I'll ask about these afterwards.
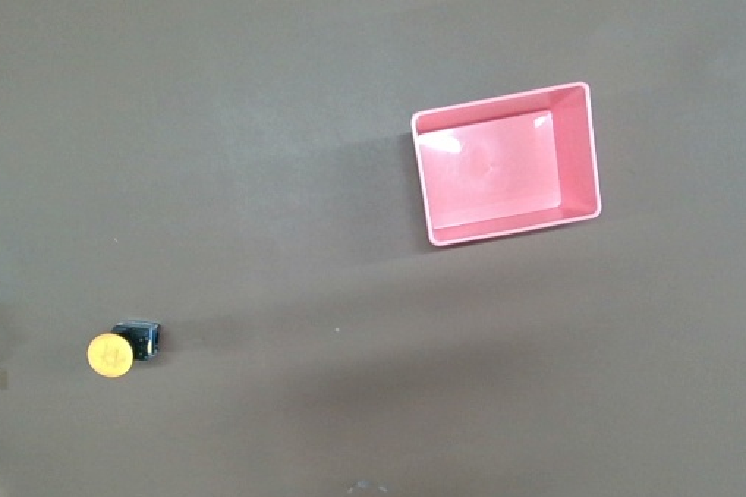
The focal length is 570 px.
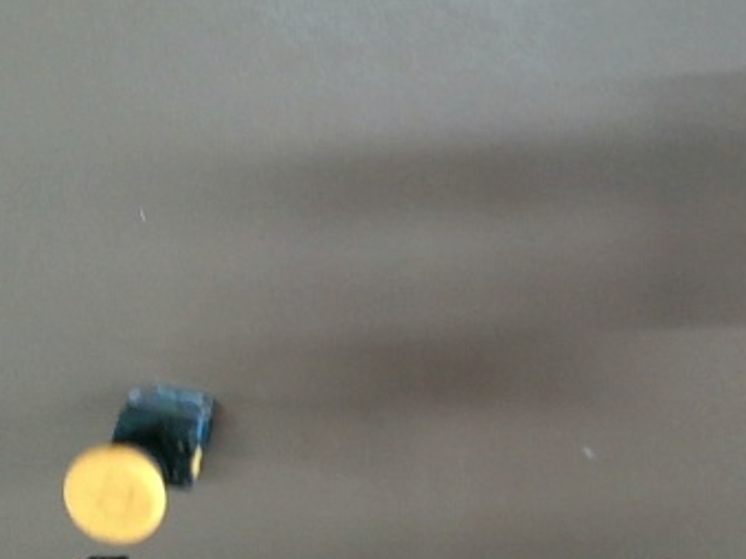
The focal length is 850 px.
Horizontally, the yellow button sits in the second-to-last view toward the left.
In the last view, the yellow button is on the left.
